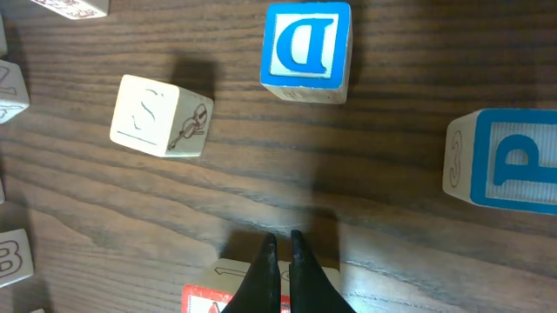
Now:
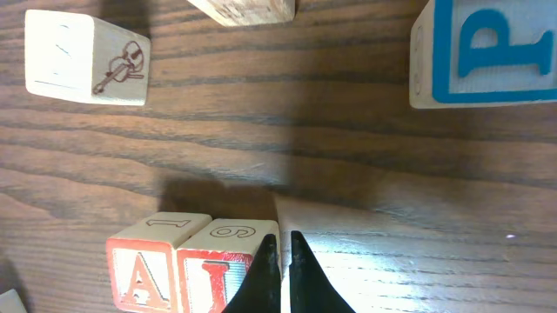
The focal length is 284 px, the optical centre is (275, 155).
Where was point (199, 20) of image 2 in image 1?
[260, 91]
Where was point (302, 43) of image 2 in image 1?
[350, 124]
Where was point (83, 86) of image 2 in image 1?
[161, 143]
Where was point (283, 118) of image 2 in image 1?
[326, 186]
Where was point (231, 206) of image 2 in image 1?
hidden
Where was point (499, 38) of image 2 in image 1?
[530, 159]
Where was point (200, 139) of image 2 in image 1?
[247, 193]
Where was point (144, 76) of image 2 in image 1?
[204, 132]
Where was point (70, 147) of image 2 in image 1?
[124, 183]
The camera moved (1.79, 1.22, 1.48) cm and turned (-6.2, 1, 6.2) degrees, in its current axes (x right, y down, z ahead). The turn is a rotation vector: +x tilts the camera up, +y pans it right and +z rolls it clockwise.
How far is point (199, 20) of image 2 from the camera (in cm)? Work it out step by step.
In image 1: (260, 91)
Lens distortion: small
Without the rotation = (260, 91) rotated by (6.2, -1, -6.2) degrees = (246, 60)
Parallax in x = 246 - 199 = 47 px
Pixels from centre = 246 - 275 = -29 px
Depth = (focal length × move right - pixels from centre × move ahead) / parallax = (284 × 1.79 - (-29) × 1.48) / 47 = (508.36 - (-42.92)) / 47 = 551.28 / 47 = 11.7 cm
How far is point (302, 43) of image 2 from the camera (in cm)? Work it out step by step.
In image 1: (350, 124)
Lens distortion: small
Without the rotation = (350, 124) rotated by (6.2, -1, -6.2) degrees = (341, 85)
Parallax in y = 85 - 43 = 42 px
Pixels from centre = 85 - 155 = -70 px
Depth = (focal length × move down - pixels from centre × move ahead) / parallax = (284 × 1.22 - (-70) × 1.48) / 42 = (346.48 - (-103.6)) / 42 = 450.08 / 42 = 10.7 cm
